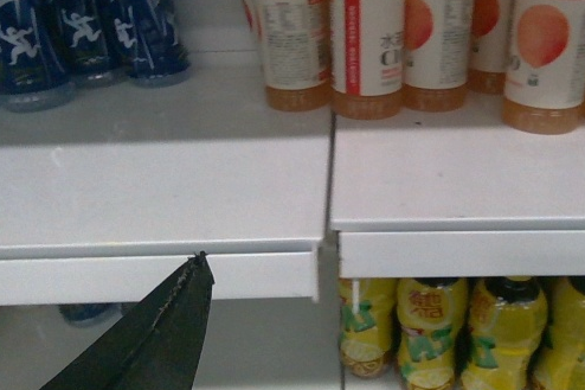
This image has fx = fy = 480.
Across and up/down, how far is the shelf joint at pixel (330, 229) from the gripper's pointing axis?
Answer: left 1.0 inches, down 4.5 inches
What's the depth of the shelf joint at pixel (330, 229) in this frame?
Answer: 11.8 inches
